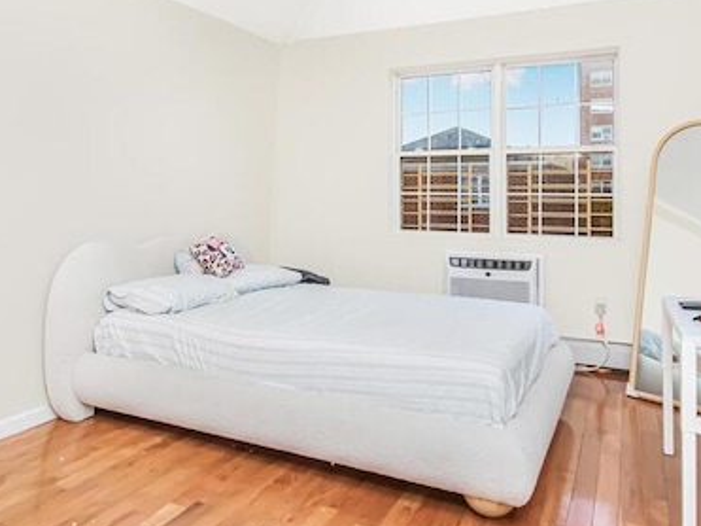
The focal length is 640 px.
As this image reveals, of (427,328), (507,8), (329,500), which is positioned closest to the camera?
(329,500)

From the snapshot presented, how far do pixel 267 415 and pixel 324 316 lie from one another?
67 cm

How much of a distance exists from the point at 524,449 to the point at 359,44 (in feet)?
11.4

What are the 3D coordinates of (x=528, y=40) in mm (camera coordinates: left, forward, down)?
(-1163, 4399, -1485)

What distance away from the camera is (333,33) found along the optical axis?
4889 mm

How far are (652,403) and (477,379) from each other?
189 centimetres

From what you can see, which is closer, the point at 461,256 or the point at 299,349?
the point at 299,349

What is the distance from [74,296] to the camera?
9.90 feet

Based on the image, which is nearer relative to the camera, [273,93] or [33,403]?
[33,403]

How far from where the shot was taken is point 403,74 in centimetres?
488

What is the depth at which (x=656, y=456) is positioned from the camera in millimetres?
3013

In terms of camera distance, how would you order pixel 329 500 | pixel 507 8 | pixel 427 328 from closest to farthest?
pixel 329 500, pixel 427 328, pixel 507 8

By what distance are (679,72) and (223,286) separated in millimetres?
3005

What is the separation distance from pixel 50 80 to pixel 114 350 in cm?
136

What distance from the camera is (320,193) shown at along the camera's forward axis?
502cm

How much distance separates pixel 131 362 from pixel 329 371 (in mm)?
1022

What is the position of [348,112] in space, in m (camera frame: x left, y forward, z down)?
(0.03, 4.92, -1.16)

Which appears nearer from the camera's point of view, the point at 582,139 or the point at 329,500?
the point at 329,500

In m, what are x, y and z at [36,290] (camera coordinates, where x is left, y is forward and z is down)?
(1.53, 2.95, 0.14)

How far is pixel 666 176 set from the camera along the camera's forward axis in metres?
4.08

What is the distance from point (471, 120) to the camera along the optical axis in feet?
15.6

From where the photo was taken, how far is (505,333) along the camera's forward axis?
113 inches

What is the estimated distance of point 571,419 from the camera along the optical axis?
3479 millimetres
